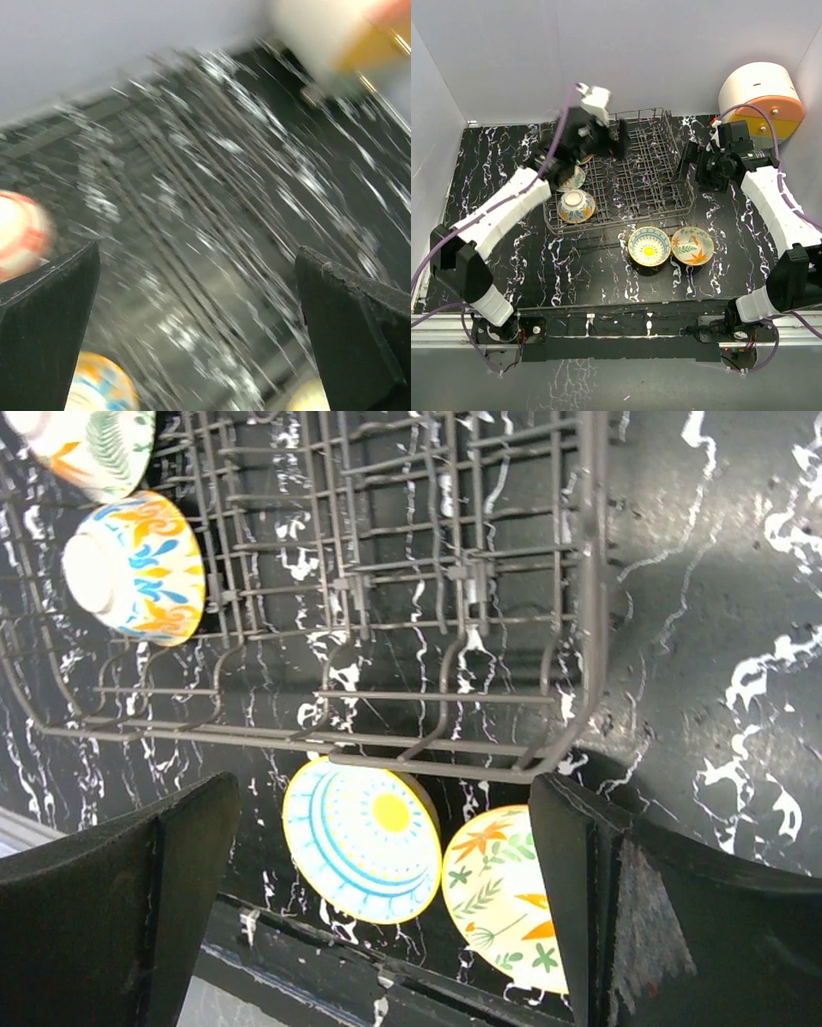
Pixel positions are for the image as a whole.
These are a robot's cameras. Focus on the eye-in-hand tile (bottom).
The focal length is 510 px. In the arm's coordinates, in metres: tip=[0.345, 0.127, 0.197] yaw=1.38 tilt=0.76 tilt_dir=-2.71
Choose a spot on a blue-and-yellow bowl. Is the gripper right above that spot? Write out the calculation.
Blue-and-yellow bowl: at (365, 841)
Spot straight below the gripper: (538, 678)
Offset right in the picture ≈ -0.117 m
Offset up in the picture ≈ -0.135 m
Picture right, in the arm's axes = (cos(yaw), sin(yaw)) = (cos(1.38), sin(1.38)) = (0.190, 0.982)
Picture up, in the arm's axes = (-sin(yaw), cos(yaw)) = (-0.982, 0.190)
Move = offset right × picture right + offset up × picture up = -0.117 × (0.190, 0.982) + (-0.135) × (-0.982, 0.190) = (0.110, -0.141) m
New position = tip + move = (0.345, 0.127) + (0.110, -0.141) = (0.455, -0.014) m
Distance to move = √(0.110² + (-0.141)²) = 0.179 m
Lined up (within 0.02 m)? 0.179 ≥ 0.02, so no
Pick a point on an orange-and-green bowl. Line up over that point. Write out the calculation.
Orange-and-green bowl: at (506, 894)
Spot straight below the gripper: (538, 678)
Offset right in the picture ≈ -0.006 m
Offset up in the picture ≈ -0.144 m
Picture right, in the arm's axes = (cos(yaw), sin(yaw)) = (cos(1.38), sin(1.38)) = (0.190, 0.982)
Picture up, in the arm's axes = (-sin(yaw), cos(yaw)) = (-0.982, 0.190)
Move = offset right × picture right + offset up × picture up = -0.006 × (0.190, 0.982) + (-0.144) × (-0.982, 0.190) = (0.140, -0.033) m
New position = tip + move = (0.345, 0.127) + (0.140, -0.033) = (0.485, 0.094) m
Distance to move = √(0.140² + (-0.033)²) = 0.144 m
Already lined up (within 0.02 m)? 0.144 ≥ 0.02, so no
